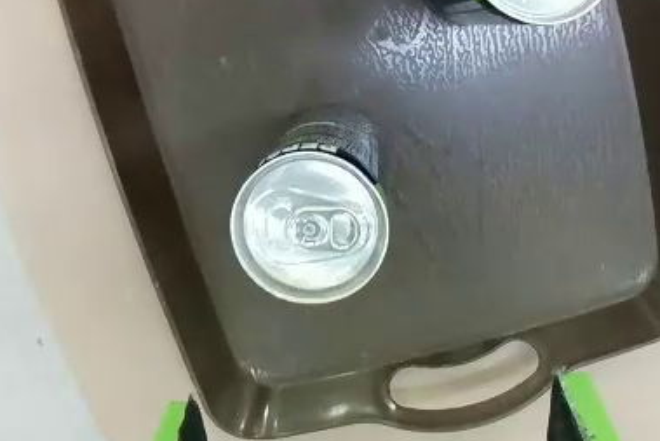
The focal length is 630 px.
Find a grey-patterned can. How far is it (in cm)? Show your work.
Pixel: (310, 217)
Edge pixels: (230, 220), (382, 197)
Apparent size = √((382 - 230)² + (220 - 197)²) = 154 px
True size ≈ 5.1 cm
Distance from the camera = focal length × true size / apparent size = 630 × 5.1 / 154 = 20.9 cm
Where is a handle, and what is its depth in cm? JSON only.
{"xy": [507, 403], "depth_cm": 32.7}
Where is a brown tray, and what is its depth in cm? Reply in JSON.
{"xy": [545, 230], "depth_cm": 32.8}
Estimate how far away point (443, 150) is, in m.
0.315
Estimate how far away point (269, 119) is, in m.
0.313
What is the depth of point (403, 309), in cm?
34.4
